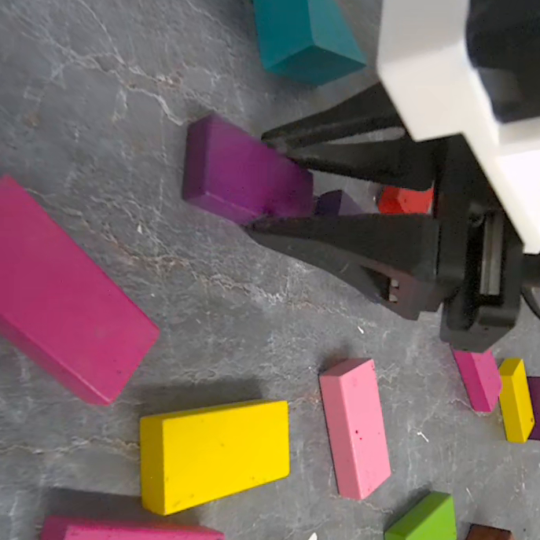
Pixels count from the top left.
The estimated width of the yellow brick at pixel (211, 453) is 3 cm.
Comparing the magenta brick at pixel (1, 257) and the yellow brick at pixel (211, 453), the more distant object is the yellow brick.
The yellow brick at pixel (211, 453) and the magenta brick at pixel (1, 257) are 9 cm apart.
